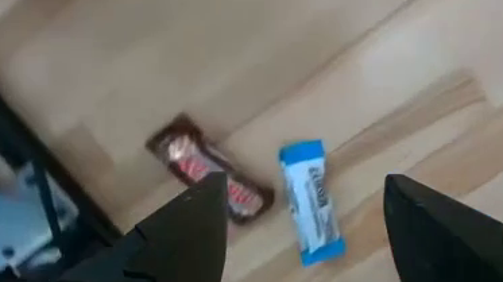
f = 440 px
(1) To get my fingers lined up with the light blue bar near (310, 201), which way and how far do I move sideways?
Solution: right by 19 millimetres
(2) How much lateral travel brings the tool tip in line with the brown bar near (186, 153)?
Solution: left by 67 millimetres
(3) What's the camera's distance to the brown bar near (186, 153)?
Solution: ~300 millimetres
(4) How far must I push the gripper forward so the fingertips line up with the light blue bar near (310, 201)?
Solution: ~171 millimetres
(5) how much up/down does the arm need to go, in the gripper's own frame, to face the light blue bar near (310, 201) straight on
Solution: down by 106 millimetres
